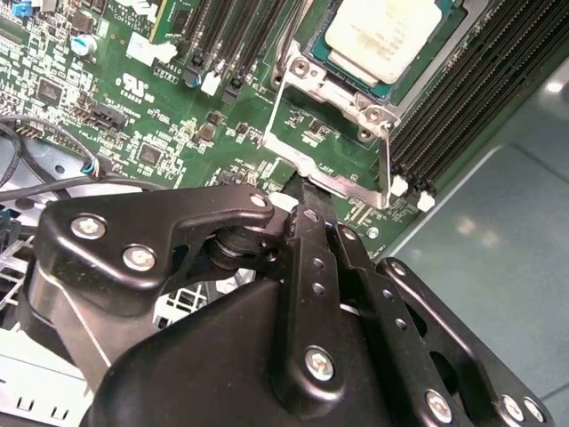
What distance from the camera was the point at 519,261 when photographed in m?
0.155

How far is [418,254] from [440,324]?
0.120m

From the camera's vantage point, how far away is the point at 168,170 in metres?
0.211

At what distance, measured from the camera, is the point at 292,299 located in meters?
0.075

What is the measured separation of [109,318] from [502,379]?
0.093 m

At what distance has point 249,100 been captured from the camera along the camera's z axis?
18.8cm

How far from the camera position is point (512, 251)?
0.160m

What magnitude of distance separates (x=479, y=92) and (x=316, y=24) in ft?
0.307

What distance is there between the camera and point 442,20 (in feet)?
0.539

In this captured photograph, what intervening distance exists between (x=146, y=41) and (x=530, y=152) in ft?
0.650

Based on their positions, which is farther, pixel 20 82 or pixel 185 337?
pixel 20 82

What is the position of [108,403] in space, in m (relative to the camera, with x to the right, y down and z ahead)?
(-0.024, 0.027, 0.048)

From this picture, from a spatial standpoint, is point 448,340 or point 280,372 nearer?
point 280,372

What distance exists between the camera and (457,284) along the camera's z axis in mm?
179

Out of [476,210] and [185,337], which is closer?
[185,337]

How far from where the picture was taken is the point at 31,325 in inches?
2.89

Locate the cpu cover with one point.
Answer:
(331,182)

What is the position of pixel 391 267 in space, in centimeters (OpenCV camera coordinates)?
(3.7, 1.9, 11.9)
